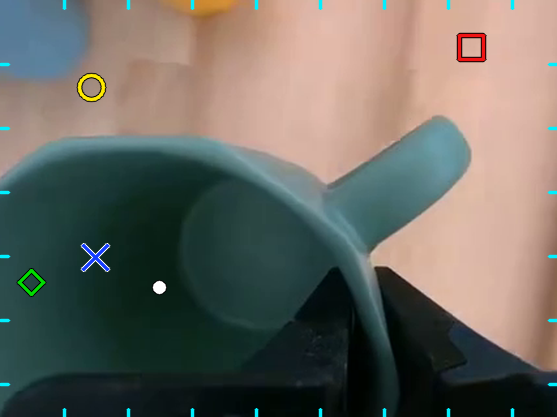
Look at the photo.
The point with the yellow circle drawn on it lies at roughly 26.9 centimeters from the camera.
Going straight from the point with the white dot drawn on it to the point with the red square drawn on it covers 22.3 centimeters.
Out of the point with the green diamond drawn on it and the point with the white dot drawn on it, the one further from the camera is the point with the white dot drawn on it.
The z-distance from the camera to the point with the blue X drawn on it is 12.3 centimeters.
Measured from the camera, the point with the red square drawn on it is 24.6 centimeters away.
